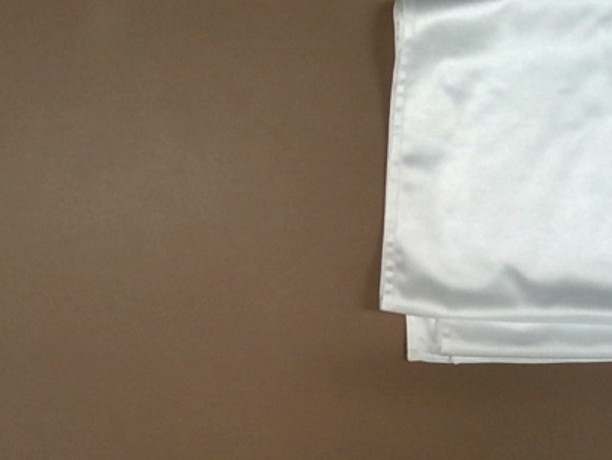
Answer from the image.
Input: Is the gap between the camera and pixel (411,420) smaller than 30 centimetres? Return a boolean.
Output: False
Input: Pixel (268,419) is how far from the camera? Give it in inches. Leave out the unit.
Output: 23.1
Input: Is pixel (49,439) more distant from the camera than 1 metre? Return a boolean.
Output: False
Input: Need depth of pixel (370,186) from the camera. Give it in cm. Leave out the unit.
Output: 58.6
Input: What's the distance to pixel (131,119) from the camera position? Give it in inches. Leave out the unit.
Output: 23.2
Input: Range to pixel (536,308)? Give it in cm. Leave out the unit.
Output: 57.4
